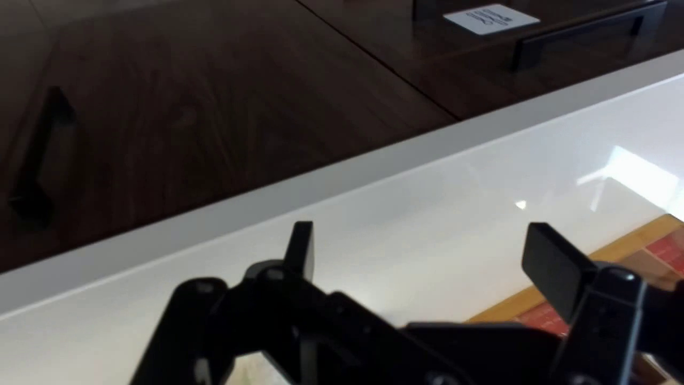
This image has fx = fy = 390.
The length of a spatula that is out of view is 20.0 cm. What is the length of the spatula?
20.0 cm
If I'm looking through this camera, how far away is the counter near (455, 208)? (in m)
It's 0.353 metres away.
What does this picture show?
A black gripper reaches over a glossy white surface beside dark brown cabinet fronts with black handles, with a patch of red and tan pattern at the lower right.
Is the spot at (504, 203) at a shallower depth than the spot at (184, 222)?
no
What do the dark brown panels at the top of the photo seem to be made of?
They seem to be made of wood or a wood-look laminate.
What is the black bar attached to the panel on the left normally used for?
It is a handle, used for pulling a door or drawer open.
